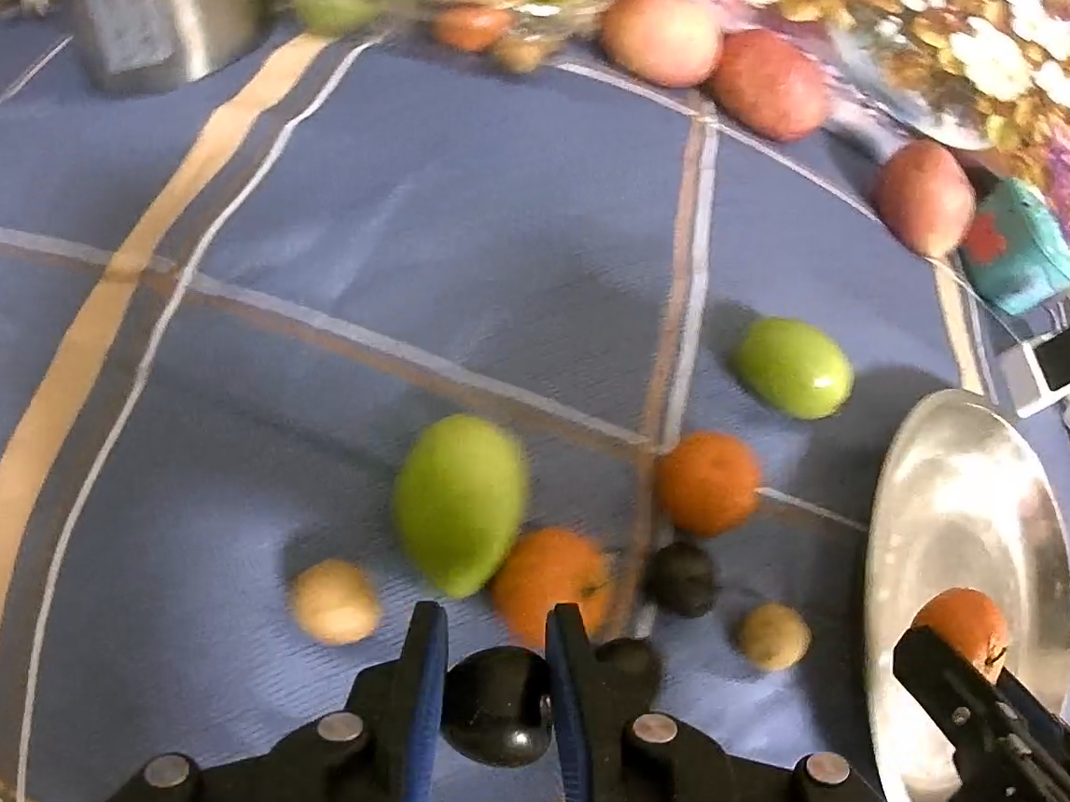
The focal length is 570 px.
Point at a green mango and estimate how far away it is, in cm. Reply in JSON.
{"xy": [461, 500], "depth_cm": 15.8}
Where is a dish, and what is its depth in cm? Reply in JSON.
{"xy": [965, 549], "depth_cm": 22.7}
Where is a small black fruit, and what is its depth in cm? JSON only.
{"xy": [495, 710], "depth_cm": 10.3}
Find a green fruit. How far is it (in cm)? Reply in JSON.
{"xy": [794, 367], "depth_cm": 19.9}
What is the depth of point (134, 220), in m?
0.20
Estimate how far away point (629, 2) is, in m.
0.24
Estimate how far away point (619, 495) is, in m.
0.20
